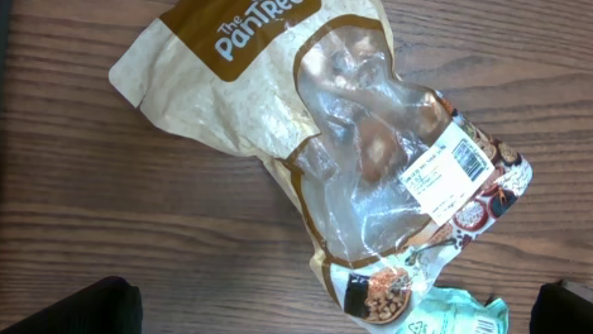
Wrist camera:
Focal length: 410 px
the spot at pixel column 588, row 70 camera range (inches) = 10.5
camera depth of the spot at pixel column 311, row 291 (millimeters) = 265
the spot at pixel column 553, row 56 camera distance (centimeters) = 26.3
